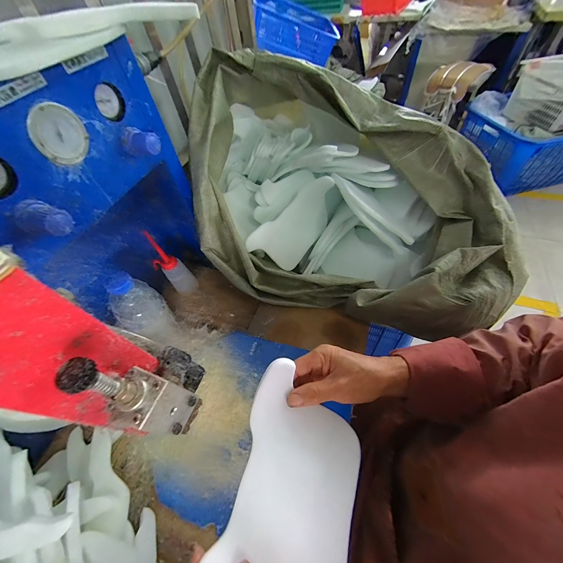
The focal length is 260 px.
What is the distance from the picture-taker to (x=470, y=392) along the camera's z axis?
0.994ft

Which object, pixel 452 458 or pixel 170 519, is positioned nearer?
pixel 452 458

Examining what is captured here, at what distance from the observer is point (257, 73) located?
1.709ft

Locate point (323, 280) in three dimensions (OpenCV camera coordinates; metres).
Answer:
(0.081, -0.002, 0.507)

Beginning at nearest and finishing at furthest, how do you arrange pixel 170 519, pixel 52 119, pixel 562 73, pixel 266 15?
pixel 52 119 → pixel 170 519 → pixel 562 73 → pixel 266 15

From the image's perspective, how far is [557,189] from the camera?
1603mm

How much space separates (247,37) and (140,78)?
582 mm

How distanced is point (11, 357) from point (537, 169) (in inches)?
87.32

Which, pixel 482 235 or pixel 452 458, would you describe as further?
pixel 482 235

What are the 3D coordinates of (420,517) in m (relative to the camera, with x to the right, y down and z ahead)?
(0.180, 0.306, 0.339)

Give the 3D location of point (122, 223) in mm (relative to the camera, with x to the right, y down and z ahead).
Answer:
(-304, -112, 501)

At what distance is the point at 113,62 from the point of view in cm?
31.9

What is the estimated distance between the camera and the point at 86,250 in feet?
1.482

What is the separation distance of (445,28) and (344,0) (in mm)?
769

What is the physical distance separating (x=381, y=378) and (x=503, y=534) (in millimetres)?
151

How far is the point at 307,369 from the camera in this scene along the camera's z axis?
0.319m

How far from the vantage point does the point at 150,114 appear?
1.255 feet

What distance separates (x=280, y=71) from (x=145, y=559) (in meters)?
0.819

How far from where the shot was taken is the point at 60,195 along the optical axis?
0.301 meters

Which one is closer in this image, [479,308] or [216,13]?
[479,308]

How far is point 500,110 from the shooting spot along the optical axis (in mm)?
1571

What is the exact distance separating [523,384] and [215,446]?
0.440m

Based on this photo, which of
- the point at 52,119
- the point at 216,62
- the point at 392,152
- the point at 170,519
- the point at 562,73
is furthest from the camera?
the point at 562,73
